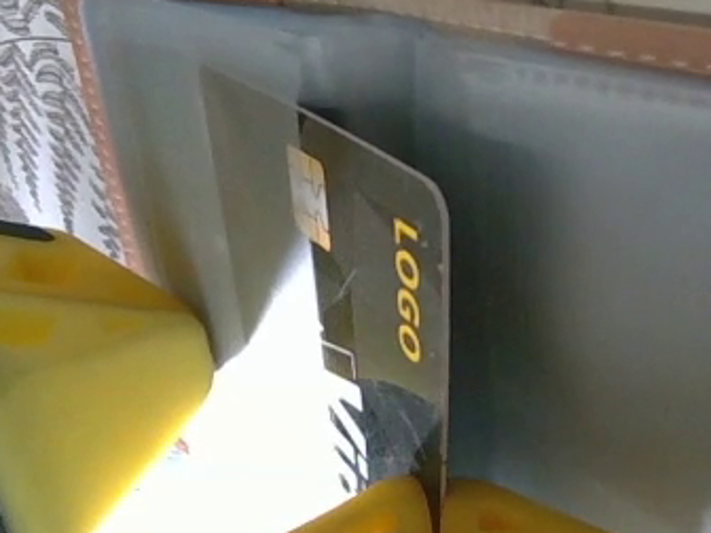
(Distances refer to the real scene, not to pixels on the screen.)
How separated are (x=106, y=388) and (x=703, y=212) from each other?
0.091m

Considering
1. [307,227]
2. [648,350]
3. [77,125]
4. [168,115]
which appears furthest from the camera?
[77,125]

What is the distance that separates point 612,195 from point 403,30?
2.9cm

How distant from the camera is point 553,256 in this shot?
8.2cm

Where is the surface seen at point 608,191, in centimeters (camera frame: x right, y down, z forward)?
(2.3, -0.7, 7.5)

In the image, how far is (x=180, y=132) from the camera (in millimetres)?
119

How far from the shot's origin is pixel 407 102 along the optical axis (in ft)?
0.291

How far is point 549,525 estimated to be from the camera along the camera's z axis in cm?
7.8

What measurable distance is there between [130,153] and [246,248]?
3.2 centimetres

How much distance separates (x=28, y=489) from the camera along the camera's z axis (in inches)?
4.70

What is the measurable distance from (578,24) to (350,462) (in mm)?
66

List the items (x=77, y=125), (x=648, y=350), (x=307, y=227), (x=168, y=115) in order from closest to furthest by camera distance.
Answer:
(x=648, y=350) → (x=307, y=227) → (x=168, y=115) → (x=77, y=125)

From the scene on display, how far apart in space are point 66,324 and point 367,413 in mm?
52

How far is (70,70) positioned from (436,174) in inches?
4.26

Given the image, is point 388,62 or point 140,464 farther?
point 140,464

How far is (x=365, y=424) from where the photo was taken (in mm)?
106

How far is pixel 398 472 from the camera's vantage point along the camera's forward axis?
0.338ft

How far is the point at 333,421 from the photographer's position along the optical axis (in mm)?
114

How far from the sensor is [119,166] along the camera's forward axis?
0.143 metres

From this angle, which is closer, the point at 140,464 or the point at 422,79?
the point at 422,79

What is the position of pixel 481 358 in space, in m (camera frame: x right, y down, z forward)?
(0.015, 0.011, 0.096)

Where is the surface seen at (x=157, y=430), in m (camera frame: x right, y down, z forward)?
(-0.031, 0.026, 0.136)

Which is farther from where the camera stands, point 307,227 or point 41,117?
point 41,117
